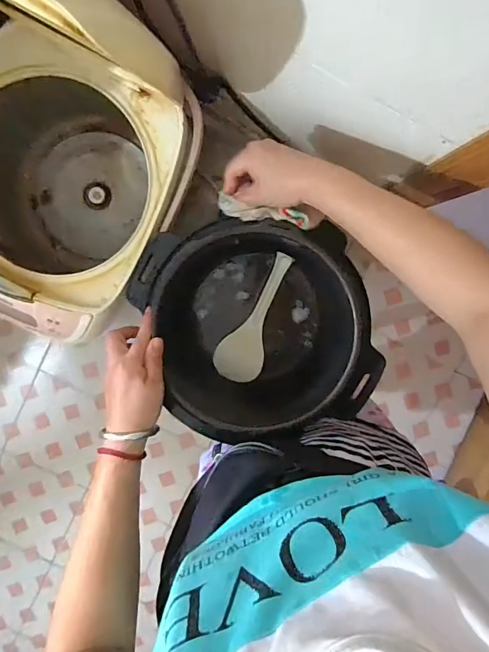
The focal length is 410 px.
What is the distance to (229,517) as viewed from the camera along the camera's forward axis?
373 millimetres

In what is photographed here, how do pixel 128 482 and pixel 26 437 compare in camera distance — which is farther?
pixel 26 437

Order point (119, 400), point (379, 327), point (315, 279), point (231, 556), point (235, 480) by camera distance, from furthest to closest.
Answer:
point (379, 327), point (315, 279), point (119, 400), point (235, 480), point (231, 556)

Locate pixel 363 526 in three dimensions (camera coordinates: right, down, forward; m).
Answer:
(0.080, 0.134, 0.273)

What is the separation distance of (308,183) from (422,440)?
123.7 cm

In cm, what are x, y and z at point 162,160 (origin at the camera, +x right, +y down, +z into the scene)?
(-9.4, -19.3, 46.9)

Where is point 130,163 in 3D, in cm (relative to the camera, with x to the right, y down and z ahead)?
(-16.7, -24.0, 59.9)

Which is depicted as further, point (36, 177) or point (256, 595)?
point (36, 177)

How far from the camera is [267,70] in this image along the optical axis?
454mm

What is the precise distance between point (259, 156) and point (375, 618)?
0.386 metres

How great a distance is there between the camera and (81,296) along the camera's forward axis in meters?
0.495

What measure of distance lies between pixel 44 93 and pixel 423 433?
1382mm

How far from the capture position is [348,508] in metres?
0.291

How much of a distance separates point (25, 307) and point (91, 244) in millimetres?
190

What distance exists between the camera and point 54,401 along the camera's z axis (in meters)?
1.452

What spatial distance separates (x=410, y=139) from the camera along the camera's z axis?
0.395 metres

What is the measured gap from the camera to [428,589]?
0.679ft

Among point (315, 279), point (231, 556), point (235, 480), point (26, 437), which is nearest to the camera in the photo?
point (231, 556)

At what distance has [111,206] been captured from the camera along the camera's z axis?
0.612 meters

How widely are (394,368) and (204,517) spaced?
1.092 meters

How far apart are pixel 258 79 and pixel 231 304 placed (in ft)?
0.944

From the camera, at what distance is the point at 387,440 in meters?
0.570

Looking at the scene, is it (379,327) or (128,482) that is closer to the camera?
(128,482)
